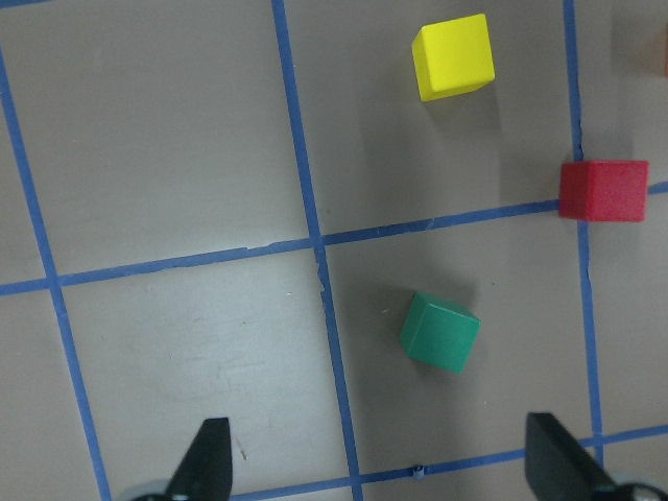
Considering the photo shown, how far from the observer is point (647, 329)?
454 mm

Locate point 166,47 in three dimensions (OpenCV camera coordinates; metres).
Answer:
(-0.141, -0.170, 0.401)

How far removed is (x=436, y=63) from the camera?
0.36m

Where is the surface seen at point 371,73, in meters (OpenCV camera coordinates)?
(0.029, -0.152, 0.410)

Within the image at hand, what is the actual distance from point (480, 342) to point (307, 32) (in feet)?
1.03

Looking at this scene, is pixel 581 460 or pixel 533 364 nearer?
pixel 581 460

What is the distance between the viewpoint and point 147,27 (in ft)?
1.31

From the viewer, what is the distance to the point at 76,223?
42.0 centimetres

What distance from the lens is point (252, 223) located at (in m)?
0.42

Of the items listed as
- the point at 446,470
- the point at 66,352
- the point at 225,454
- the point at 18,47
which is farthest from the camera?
the point at 446,470

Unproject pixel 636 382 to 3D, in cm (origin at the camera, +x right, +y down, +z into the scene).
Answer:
(28.6, 12.4, 46.1)

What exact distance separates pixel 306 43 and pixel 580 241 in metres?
0.30

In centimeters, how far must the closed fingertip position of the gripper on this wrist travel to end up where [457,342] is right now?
25.1

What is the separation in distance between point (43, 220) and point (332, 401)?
0.30 m

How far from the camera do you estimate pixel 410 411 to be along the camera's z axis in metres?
0.46

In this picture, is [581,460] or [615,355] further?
[615,355]

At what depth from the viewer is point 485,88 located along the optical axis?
41.6cm

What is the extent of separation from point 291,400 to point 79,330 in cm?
20.1

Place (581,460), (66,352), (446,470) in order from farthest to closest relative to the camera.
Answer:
(446,470) → (66,352) → (581,460)

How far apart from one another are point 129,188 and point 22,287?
0.13 m

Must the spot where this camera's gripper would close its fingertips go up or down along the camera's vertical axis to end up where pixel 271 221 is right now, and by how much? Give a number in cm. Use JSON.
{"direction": "up", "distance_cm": 8.4}

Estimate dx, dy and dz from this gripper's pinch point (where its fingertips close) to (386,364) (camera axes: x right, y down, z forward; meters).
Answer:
(0.034, 0.047, 0.288)

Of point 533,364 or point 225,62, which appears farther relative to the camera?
point 533,364

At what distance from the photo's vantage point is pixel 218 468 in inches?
5.16

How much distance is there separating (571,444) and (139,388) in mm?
408

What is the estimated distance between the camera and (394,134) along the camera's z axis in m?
0.42

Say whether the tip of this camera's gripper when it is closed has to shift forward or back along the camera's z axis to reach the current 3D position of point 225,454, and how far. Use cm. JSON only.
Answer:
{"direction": "back", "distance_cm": 2.0}
